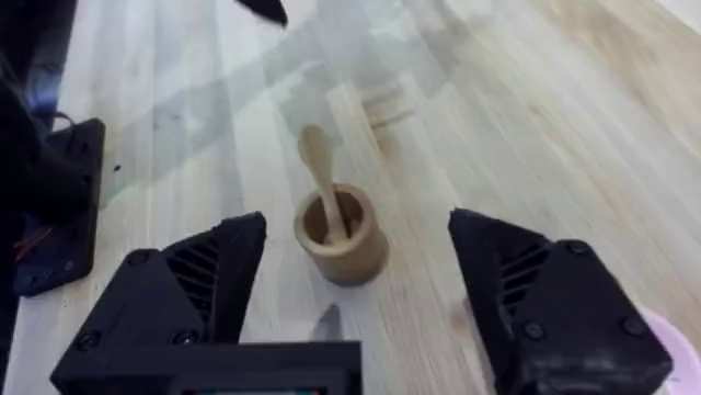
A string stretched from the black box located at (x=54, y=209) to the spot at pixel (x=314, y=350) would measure 40.0 centimetres.
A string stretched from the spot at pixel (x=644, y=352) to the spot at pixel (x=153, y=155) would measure 44.6 centimetres.
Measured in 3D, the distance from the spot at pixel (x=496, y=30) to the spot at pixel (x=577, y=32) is 7.9 centimetres.
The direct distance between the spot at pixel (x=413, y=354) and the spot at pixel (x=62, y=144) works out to 44.3 centimetres.
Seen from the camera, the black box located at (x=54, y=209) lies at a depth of 38.7 centimetres.
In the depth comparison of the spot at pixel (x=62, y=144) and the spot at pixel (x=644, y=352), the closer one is the spot at pixel (x=644, y=352).
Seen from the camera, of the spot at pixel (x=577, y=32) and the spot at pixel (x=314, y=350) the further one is the spot at pixel (x=577, y=32).
